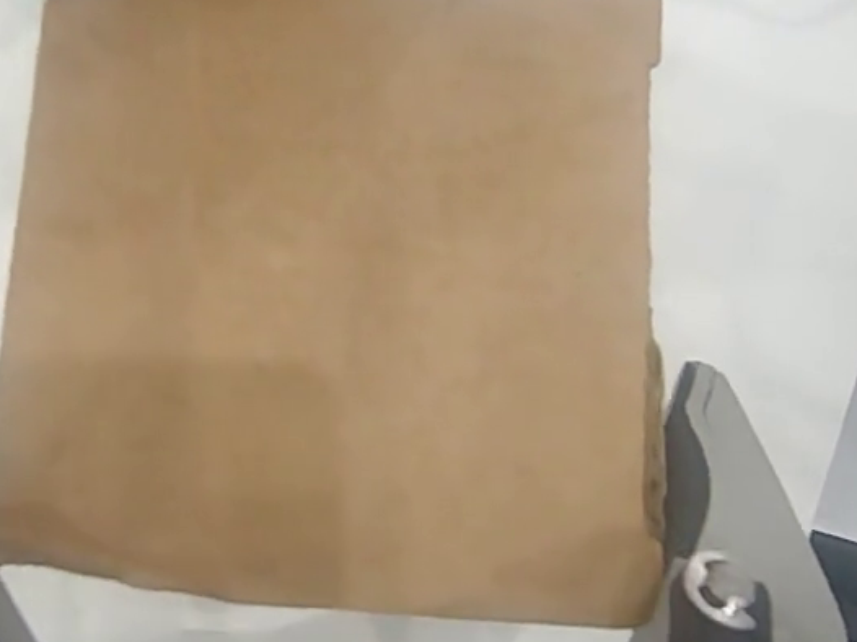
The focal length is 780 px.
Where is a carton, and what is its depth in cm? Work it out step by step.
Position in the image: (323, 268)
Edges: (11, 269), (648, 309)
Apparent span = sqrt((648 - 11)^2 + (309 - 269)^2) = 638 px
Physical span: about 8.1 cm
Depth = focal length * physical span / apparent span = 780 * 8.1 / 638 = 9.9 cm
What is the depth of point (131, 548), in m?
0.093
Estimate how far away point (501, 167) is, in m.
0.102
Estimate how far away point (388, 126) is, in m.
0.103
